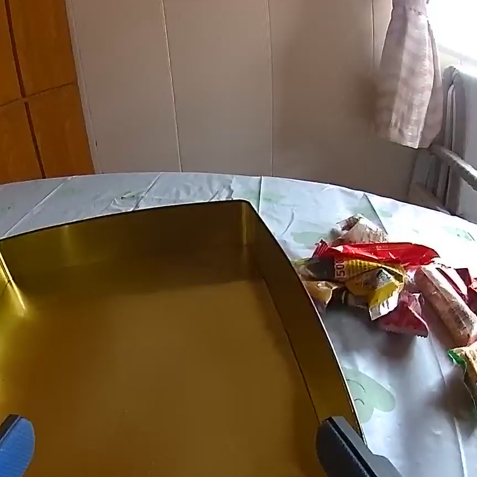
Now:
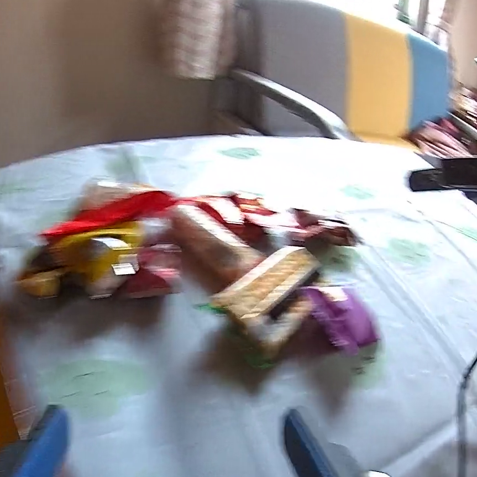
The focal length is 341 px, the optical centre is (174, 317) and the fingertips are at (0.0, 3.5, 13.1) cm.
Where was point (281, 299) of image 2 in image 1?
out of view
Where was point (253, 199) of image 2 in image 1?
[476, 278]
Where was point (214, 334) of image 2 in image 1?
[446, 380]
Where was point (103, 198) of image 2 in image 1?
[364, 235]
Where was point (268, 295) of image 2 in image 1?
out of view
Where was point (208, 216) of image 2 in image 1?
[447, 281]
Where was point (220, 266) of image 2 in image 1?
[458, 325]
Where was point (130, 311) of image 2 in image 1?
[380, 339]
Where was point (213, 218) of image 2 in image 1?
[450, 284]
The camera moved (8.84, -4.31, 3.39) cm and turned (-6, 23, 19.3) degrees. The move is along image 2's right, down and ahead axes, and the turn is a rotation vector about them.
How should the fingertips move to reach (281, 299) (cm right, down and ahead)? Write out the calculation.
Same point in image 1: out of view, so can't triangulate
Depth ≈ 22.0 cm
Right of the camera ≈ 7.2 cm
Down from the camera ≈ -1.2 cm
From the fingertips = (right, down, depth) - fingertips = (7.2, -1.2, 22.0) - (0.0, 3.5, 13.1) = (7.2, -4.7, 8.9) cm
Between the fingers? no
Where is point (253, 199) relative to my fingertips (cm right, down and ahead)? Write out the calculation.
Same point in image 1: (476, 278)
Lens distortion: too large to triangulate
Depth ≈ 29.5 cm
Right of the camera ≈ 7.4 cm
Down from the camera ≈ -10.9 cm
From the fingertips = (right, down, depth) - fingertips = (7.4, -10.9, 29.5) - (0.0, 3.5, 13.1) = (7.4, -14.4, 16.4) cm
Between the fingers? no
